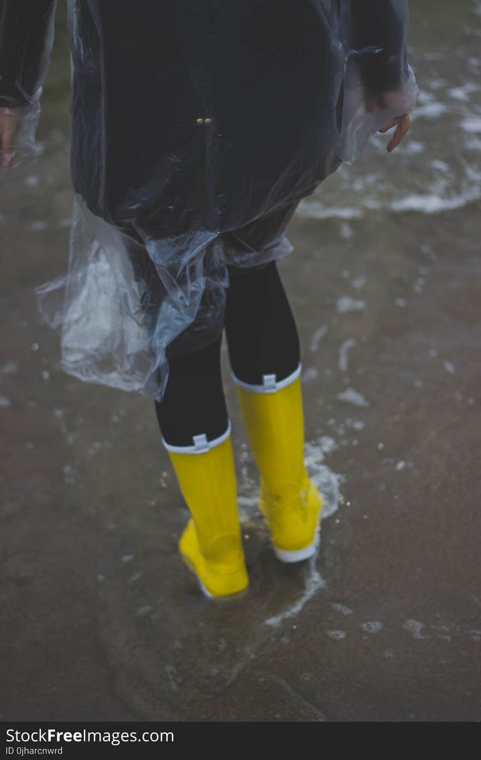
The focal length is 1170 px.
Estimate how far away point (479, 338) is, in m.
2.277
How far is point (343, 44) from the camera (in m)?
1.489
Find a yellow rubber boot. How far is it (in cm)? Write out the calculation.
Position in the image: (282, 464)
Opposite edges: (266, 374), (299, 560)
Span in pixels = √((299 - 266)² + (560 - 374)²) = 189 px
Actual span ≈ 29.0 cm
Distance = focal length × actual span / span in pixels = 1170 × 29.0 / 189 = 179.5 cm
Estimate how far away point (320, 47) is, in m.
1.435
